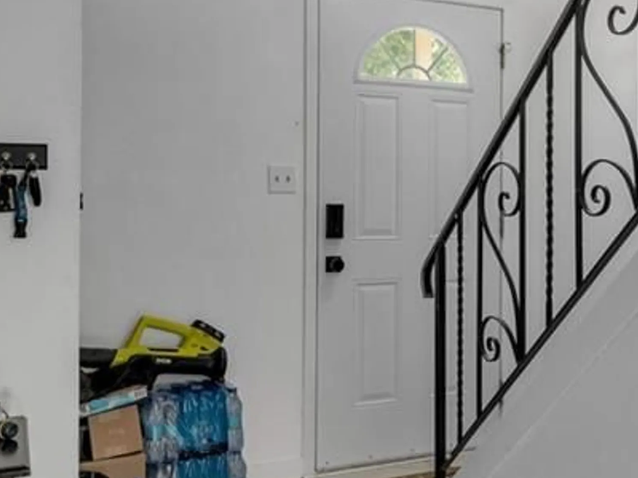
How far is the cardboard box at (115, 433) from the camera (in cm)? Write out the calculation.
Opposite edges: (88, 437), (142, 428)
Real size ≈ 18.2 cm
Size in the image = √((142 − 88)² + (437 − 428)²) = 55 px
Focal length ≈ 790 px
Distance from the camera = focal length × real size ÷ size in the image = 790 × 18.2 ÷ 55 = 261.4 cm
